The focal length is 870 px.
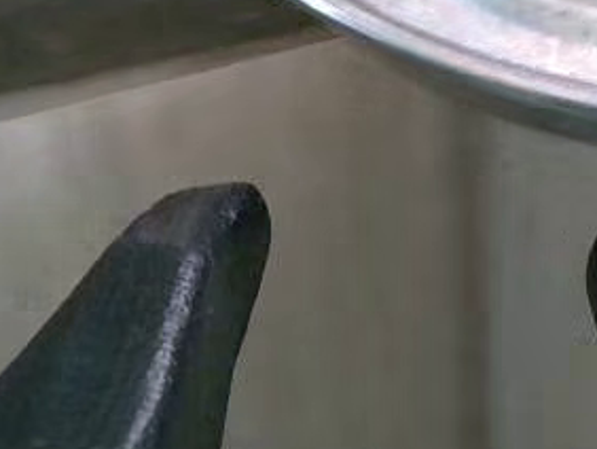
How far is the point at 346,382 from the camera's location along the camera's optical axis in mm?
852

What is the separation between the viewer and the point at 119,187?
0.65m

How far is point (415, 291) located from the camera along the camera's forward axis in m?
0.84

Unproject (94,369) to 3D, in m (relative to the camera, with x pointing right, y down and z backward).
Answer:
(-0.015, 0.010, -0.067)

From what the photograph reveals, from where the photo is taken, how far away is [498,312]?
2.884 ft

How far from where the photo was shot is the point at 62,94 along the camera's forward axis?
0.60 meters

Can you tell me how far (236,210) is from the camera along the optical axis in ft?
0.30

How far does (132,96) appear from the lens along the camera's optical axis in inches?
24.58

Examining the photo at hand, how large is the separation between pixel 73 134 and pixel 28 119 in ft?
0.11

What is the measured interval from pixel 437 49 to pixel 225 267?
0.04 m

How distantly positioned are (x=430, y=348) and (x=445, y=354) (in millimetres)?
23

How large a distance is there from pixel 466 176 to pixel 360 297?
0.15 metres

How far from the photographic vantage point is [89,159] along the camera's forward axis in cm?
63.2

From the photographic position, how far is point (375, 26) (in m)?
0.10

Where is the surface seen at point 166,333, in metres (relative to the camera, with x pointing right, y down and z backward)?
(-0.010, 0.008, -0.070)

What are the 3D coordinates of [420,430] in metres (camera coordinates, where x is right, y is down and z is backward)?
(0.129, 0.215, -0.924)
